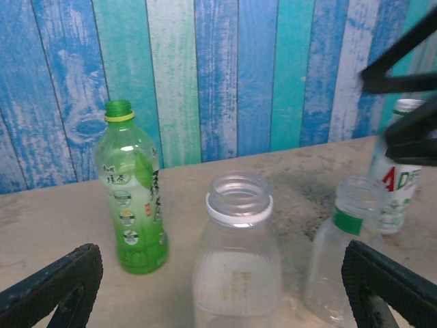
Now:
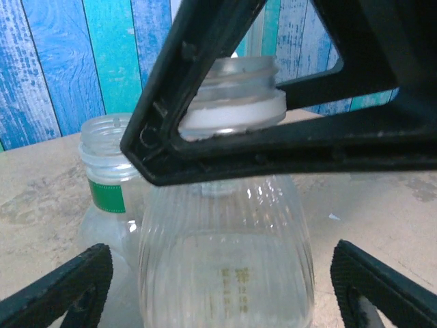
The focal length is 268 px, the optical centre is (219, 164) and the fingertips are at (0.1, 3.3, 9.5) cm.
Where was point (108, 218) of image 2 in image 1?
[343, 235]
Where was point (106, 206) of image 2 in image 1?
[346, 228]
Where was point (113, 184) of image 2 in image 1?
[358, 218]
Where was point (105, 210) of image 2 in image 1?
[343, 230]
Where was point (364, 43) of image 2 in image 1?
out of view
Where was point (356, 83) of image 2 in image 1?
out of view
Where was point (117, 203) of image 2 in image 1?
[355, 229]
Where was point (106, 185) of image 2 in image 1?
[353, 217]
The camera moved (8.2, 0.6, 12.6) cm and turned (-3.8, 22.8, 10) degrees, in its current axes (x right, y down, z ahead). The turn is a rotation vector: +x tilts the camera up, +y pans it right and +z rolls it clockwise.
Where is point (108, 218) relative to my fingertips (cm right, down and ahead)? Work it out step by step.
In image 1: (343, 235)
Lens distortion: small
Without the rotation = (343, 235) rotated by (3.8, -22.8, -10) degrees = (236, 199)
Disparity in x = 236 − 108 = 128 px
Pixels from centre = 236 − 219 = 17 px
Depth = (focal length × move right − pixels from centre × move ahead) / disparity = (268 × 8.2 − 17 × 12.6) / 128 = (2197.6 − 214.2) / 128 = 1983.4 / 128 = 15.5 cm
Right of the camera = (x − centre x) × depth / focal length = (108 − 219) × 15.5 / 268 = -6.4 cm
Down from the camera = (y − centre y) × depth / focal length = (218 − 164) × 15.5 / 268 = 3.1 cm
Offset = (right, down, depth) − fingertips = (-6.4, 3.1, 15.5) − (0.1, 3.3, 9.5) = (-6.5, -0.2, 6.0) cm
Between the fingers? no
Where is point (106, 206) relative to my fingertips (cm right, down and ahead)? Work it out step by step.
In image 1: (346, 228)
Lens distortion: small
Without the rotation = (346, 228) rotated by (3.8, -22.8, -10) degrees = (237, 192)
Disparity in x = 237 − 106 = 131 px
Pixels from centre = 237 − 219 = 18 px
Depth = (focal length × move right − pixels from centre × move ahead) / disparity = (268 × 8.2 − 18 × 12.6) / 131 = (2197.6 − 226.8) / 131 = 1970.8 / 131 = 15.0 cm
Right of the camera = (x − centre x) × depth / focal length = (106 − 219) × 15.0 / 268 = -6.3 cm
Down from the camera = (y − centre y) × depth / focal length = (206 − 164) × 15.0 / 268 = 2.4 cm
Offset = (right, down, depth) − fingertips = (-6.3, 2.4, 15.0) − (0.1, 3.3, 9.5) = (-6.4, -0.9, 5.5) cm
Between the fingers? no
